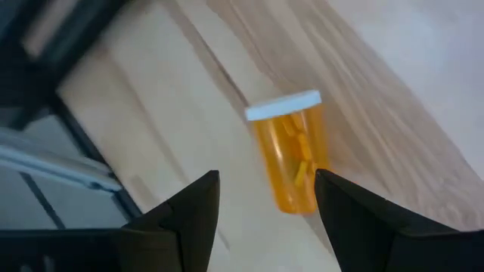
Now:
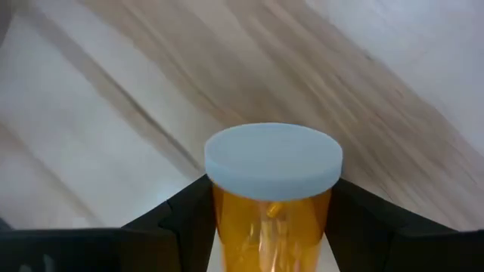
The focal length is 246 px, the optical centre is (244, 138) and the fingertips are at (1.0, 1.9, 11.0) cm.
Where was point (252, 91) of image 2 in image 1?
[301, 68]
